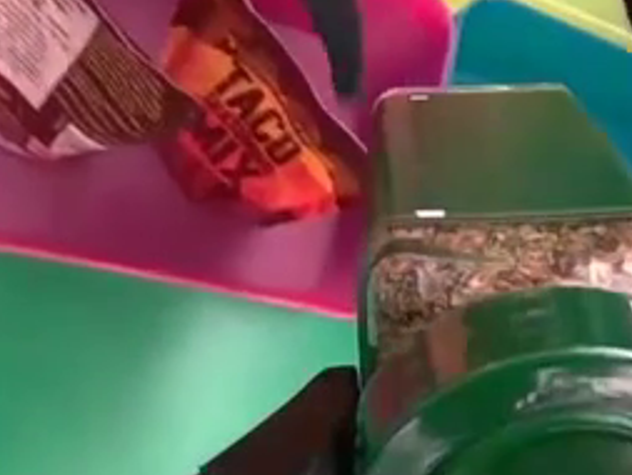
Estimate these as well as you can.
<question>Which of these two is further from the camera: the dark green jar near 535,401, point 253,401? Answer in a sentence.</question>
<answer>That's point 253,401.</answer>
